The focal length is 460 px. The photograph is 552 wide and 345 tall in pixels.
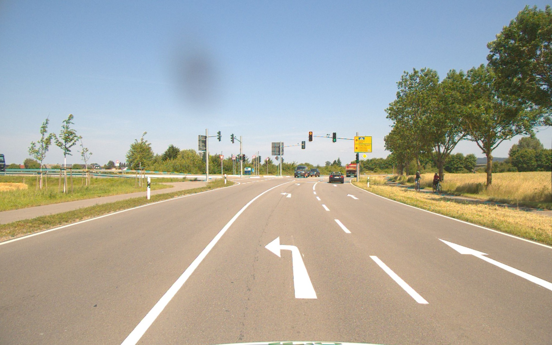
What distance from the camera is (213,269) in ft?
23.3

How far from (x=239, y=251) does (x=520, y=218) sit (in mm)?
11503

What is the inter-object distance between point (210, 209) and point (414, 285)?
11996 millimetres

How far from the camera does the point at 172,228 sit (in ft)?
38.5

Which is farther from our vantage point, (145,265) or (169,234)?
(169,234)

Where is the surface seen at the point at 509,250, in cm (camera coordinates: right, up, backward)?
(455, -154, -922)

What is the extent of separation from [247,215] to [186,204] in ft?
17.8

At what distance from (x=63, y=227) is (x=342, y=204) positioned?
39.5 ft

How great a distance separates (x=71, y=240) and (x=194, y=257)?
330cm

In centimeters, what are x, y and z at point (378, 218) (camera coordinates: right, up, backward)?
(310, -149, -1470)

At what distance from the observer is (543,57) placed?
69.8 feet

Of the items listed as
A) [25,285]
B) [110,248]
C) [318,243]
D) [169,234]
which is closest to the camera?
[25,285]

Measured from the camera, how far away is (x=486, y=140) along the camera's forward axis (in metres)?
38.4

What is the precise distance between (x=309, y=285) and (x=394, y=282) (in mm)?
1234

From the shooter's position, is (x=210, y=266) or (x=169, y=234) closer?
(x=210, y=266)

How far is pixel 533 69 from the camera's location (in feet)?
74.5

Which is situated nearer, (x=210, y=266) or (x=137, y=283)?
(x=137, y=283)

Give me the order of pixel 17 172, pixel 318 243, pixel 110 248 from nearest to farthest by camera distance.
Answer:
1. pixel 110 248
2. pixel 318 243
3. pixel 17 172

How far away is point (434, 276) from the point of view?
22.3ft

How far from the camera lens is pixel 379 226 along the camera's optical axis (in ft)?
41.2

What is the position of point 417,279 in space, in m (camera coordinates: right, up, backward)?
(1.94, -1.49, -6.59)

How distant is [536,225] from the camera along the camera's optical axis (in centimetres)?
1312

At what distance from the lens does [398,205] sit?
827 inches
